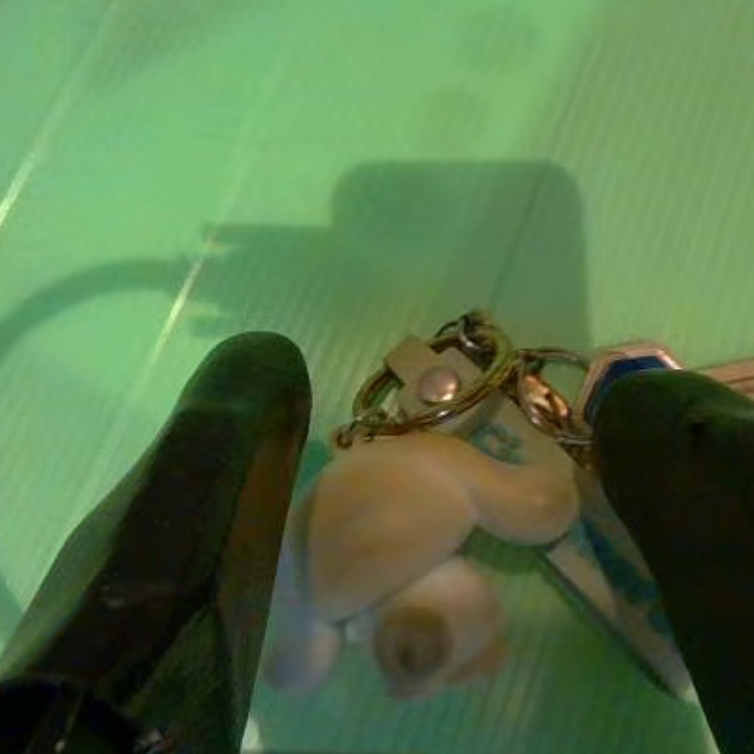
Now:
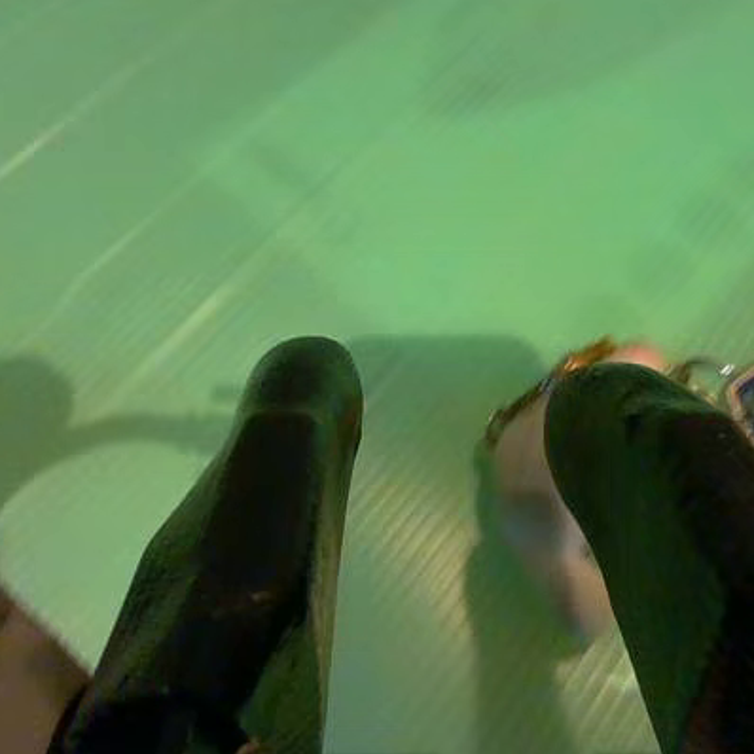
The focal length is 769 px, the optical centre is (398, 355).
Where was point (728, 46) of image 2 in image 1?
out of view
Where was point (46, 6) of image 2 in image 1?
out of view
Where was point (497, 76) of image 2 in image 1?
[166, 3]
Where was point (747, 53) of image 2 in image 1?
out of view
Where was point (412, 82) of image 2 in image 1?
[65, 46]
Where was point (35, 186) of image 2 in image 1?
out of view
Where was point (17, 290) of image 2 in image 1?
out of view
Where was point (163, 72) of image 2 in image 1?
out of view
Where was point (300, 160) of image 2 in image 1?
out of view
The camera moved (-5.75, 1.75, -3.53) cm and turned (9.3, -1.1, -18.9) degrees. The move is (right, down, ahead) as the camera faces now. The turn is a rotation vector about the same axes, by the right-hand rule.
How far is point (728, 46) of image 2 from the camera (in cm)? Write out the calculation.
Same point in image 1: out of view, so can't triangulate
Depth ≈ 24.4 cm
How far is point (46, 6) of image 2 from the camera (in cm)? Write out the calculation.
Same point in image 1: out of view, so can't triangulate
Depth ≈ 25.4 cm
